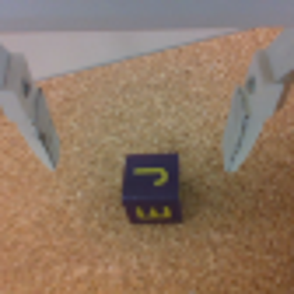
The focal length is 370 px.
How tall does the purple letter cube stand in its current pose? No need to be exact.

It's 0.04m tall.

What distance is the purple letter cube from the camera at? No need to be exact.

Its depth is about 0.23m.

